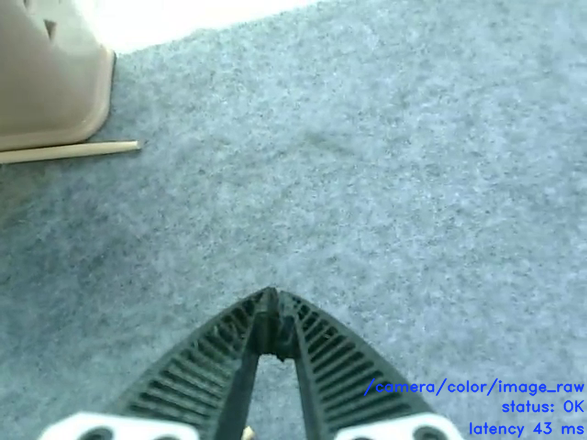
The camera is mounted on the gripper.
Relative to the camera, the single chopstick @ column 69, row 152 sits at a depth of 19.9cm.
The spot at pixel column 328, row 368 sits 9.4cm from the camera.
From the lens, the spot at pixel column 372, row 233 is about 17.8cm away.
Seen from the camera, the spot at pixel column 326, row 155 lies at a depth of 19.5cm.
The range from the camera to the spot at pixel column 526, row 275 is 16.7cm.
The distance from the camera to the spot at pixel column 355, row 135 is 19.9cm.
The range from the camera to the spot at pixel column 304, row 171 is 19.2cm.
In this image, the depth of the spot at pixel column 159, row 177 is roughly 19.4cm.
